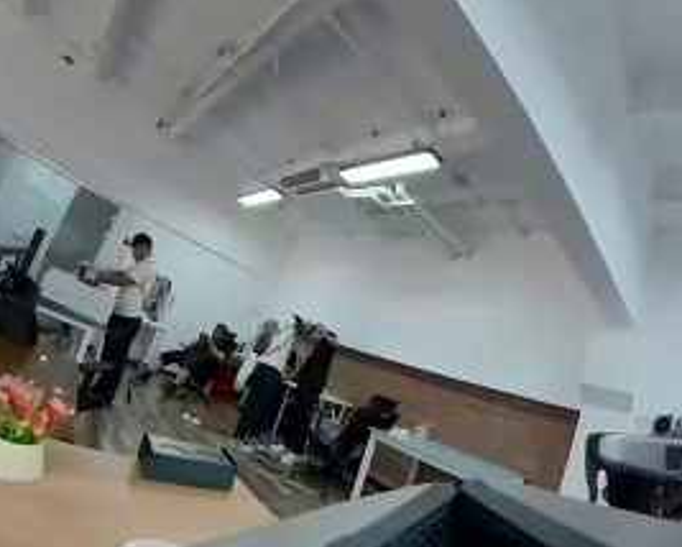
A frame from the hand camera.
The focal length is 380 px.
Next: depth of point <106, 111> minus depth of point <100, 300>. Point <106, 111> sits deeper in the scene than point <100, 300>, by 2.12 m.
Which one's further back, point <376, 44> or point <149, 144>? Ranking point <376, 44> and point <149, 144> by depth, the farther comes out as point <149, 144>.
From this vantage point, how far off is point <484, 328>? The z-distance from the camera to point <484, 328> is 3.64 m.
How far off is point <315, 77> from whoever took this picture? Point <315, 77> lies at roughly 3.47 m from the camera.
If you measured straight from point <376, 44> to point <100, 300> with a ruler, what would you get? A straight line from point <376, 44> to point <100, 300> would be 3.13 m long.
